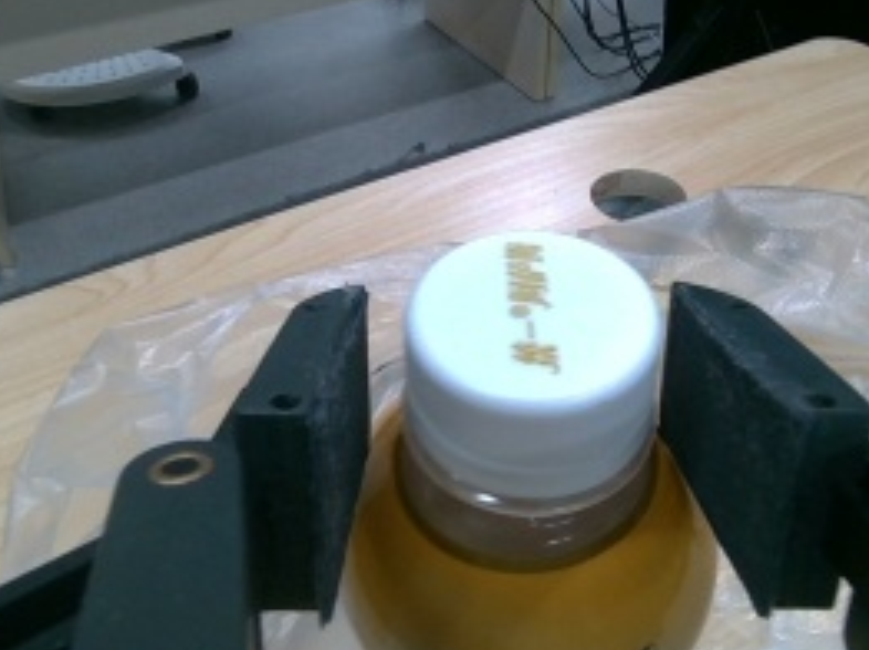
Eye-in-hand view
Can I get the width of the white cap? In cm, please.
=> 2.4 centimetres
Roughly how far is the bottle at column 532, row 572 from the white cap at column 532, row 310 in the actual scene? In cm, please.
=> 2.8 centimetres
